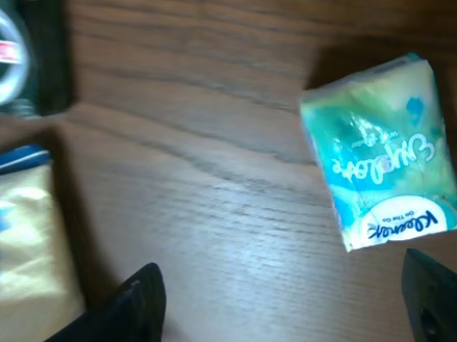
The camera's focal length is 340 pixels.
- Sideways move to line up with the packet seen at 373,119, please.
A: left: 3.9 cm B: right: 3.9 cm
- B
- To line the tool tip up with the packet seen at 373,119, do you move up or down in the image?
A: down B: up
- B
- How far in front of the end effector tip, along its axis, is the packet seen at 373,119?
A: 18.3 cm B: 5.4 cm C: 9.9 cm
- B
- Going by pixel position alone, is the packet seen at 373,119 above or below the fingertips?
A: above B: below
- A
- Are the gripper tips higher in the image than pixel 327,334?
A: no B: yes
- B
